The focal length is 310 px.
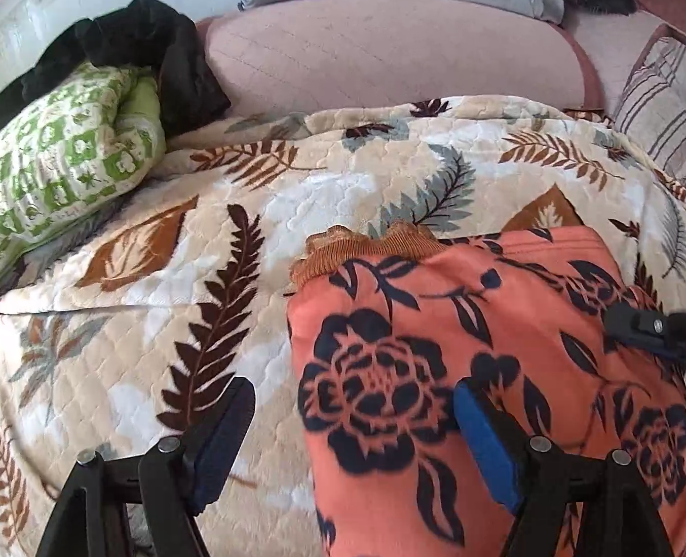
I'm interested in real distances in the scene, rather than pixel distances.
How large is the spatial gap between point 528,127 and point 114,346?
21.98 inches

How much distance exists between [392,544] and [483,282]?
133 millimetres

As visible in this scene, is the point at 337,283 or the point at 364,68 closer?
the point at 337,283

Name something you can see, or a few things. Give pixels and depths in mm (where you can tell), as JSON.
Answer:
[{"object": "orange floral garment", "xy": [404, 407], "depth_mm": 119}, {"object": "ribbed brownish band", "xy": [364, 249]}, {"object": "green-patterned pillow", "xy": [49, 178]}, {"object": "leaf-print blanket", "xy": [151, 305], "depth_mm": 221}]

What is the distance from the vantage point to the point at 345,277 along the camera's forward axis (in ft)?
0.536

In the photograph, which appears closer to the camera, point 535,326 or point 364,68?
point 535,326

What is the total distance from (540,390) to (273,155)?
0.342m

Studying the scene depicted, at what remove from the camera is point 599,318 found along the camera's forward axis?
13.6 centimetres

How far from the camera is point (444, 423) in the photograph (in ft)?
0.364

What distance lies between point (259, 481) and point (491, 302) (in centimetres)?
16.1

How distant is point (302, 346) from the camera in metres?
0.155

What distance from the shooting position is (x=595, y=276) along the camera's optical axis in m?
0.158

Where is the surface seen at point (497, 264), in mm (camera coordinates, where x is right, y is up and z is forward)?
(85, 9, 158)

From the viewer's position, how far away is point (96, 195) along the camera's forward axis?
26.1 cm

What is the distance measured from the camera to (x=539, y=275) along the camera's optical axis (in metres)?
0.156

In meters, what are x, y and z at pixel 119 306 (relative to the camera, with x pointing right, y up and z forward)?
(-0.201, -0.021, 0.226)

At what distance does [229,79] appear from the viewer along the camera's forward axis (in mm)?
328

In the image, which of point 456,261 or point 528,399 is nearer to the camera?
point 528,399
